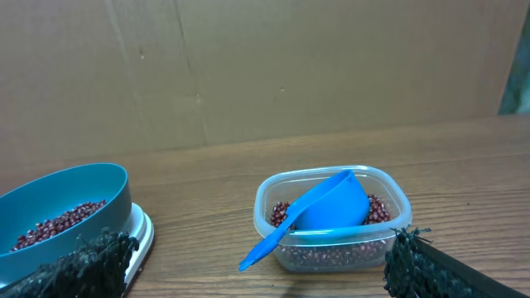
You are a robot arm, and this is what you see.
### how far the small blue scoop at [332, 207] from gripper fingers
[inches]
about 7.0 in

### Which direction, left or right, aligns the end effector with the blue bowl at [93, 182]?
left

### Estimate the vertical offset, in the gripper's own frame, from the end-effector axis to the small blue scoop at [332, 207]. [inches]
down by 3.5 in

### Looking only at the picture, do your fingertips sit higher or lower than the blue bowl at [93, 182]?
lower

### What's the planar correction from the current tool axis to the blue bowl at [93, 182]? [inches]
left by 9.7 in, down by 5.3 in

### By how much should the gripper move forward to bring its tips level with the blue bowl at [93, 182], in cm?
about 25.5 cm

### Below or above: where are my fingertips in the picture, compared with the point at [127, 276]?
above

